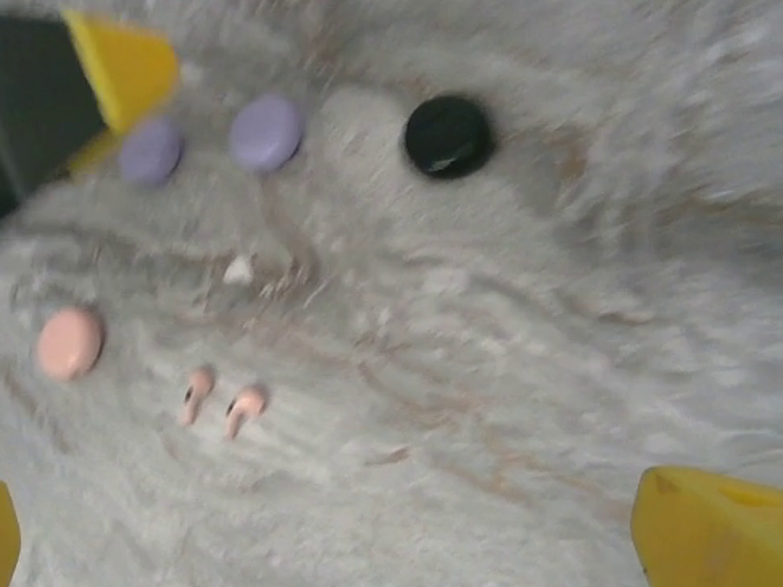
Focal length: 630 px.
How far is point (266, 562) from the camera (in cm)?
31.7
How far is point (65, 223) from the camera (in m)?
0.494
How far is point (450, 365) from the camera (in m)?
0.304
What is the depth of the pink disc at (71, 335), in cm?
42.0
